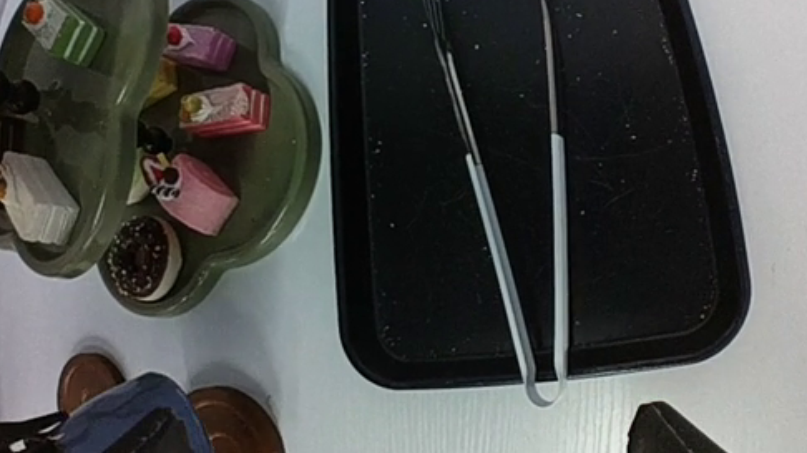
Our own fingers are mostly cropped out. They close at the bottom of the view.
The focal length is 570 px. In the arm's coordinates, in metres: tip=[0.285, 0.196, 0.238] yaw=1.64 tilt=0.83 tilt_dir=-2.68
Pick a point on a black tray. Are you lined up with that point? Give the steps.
Black tray: pixel (660, 274)
Going straight down, the gripper lands at: (566, 357)
Offset right in the image ≈ 0.053 m
Offset up in the image ≈ 0.041 m
Image right, in the arm's axes = (cos(yaw), sin(yaw)) = (cos(1.64), sin(1.64)) = (-0.069, 0.998)
Image up, in the arm's axes = (-sin(yaw), cos(yaw)) = (-0.998, -0.069)
Move = offset right · image right + offset up · image up = 0.053 · (-0.069, 0.998) + 0.041 · (-0.998, -0.069) = (-0.045, 0.050) m
Target = tip + move = (0.285, 0.196) + (-0.045, 0.050) = (0.240, 0.246) m
Length of the move = √((-0.045)² + 0.050²) = 0.067 m
Lined up (within 0.02 m)? 0.067 ≥ 0.02, so no
